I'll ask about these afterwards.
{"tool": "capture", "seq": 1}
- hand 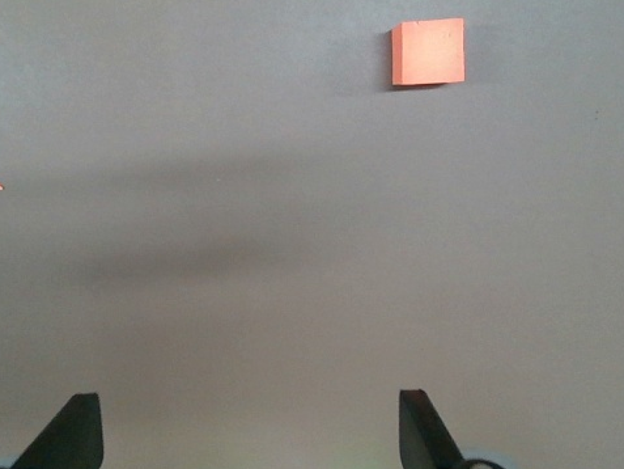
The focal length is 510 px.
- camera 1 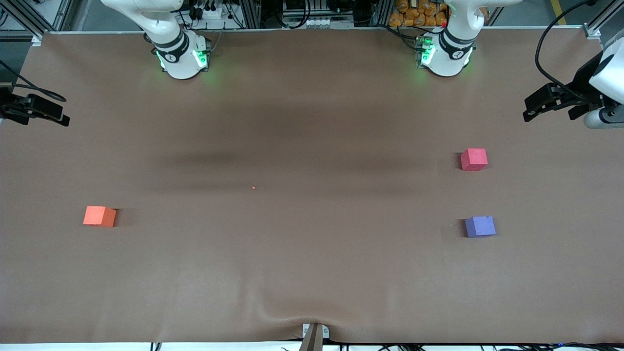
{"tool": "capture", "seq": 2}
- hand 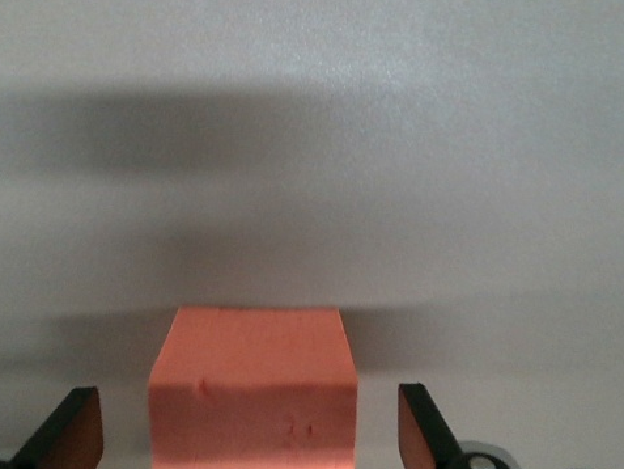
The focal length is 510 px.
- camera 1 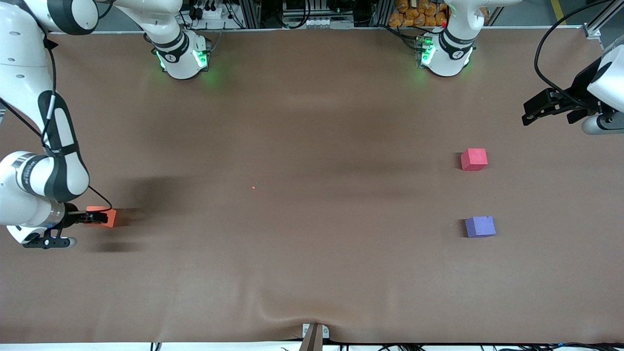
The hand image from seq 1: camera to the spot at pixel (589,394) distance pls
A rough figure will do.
67 cm
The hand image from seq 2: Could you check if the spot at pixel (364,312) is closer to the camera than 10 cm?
No
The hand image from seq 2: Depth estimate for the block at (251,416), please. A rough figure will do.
15 cm
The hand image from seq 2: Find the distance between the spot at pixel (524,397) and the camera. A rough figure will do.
22 cm
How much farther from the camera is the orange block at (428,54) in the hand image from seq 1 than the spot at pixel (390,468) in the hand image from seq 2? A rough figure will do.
28 cm
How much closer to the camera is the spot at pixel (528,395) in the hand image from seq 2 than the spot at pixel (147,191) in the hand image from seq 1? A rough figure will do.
37 cm
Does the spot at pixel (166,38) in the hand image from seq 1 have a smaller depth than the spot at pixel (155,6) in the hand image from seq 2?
No
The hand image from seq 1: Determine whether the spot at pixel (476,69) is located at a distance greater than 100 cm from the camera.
No
